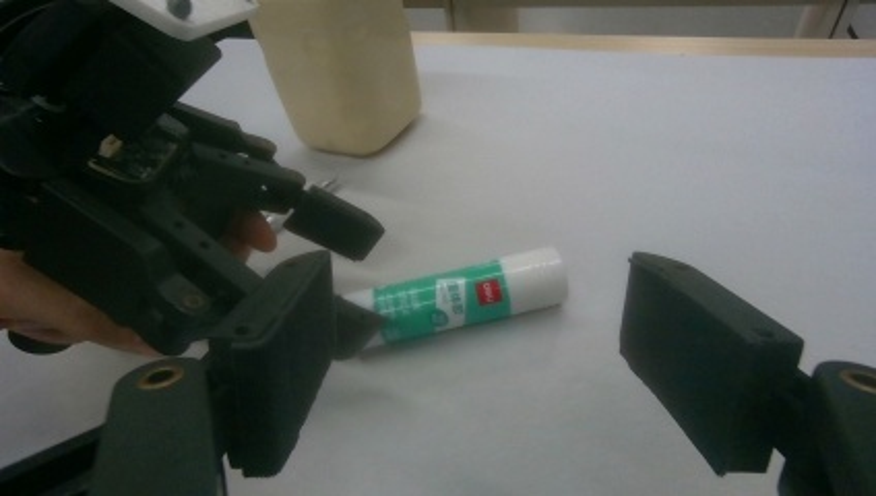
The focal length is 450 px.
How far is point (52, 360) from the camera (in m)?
0.231
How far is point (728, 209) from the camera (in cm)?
23.1
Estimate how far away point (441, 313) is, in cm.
19.0
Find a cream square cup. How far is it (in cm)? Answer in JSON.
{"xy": [341, 71], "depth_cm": 28.2}
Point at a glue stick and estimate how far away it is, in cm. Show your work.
Location: (465, 296)
Edge pixels: (380, 316), (565, 273)
Size in the image = sqrt((565 - 380)**2 + (316 - 273)**2) = 190 px
True size ~ 8.0 cm
Distance from the camera = focal length * true size / size in the image = 450 * 8.0 / 190 = 18.9 cm
